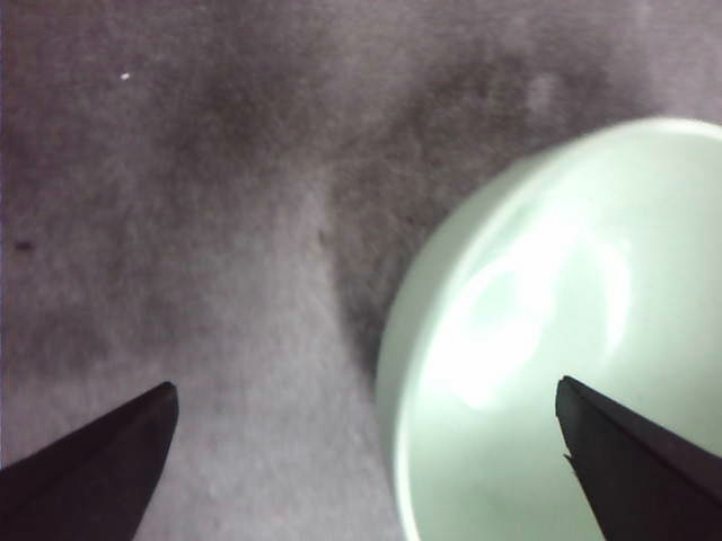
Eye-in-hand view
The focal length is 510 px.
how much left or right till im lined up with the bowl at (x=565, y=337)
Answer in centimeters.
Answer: The side offset from the fingertips to the bowl at (x=565, y=337) works out to 6.7 centimeters right.
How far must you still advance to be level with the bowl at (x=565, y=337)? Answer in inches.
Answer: In the gripper's forward direction, the gap from the tips to the bowl at (x=565, y=337) measures 2.2 inches.
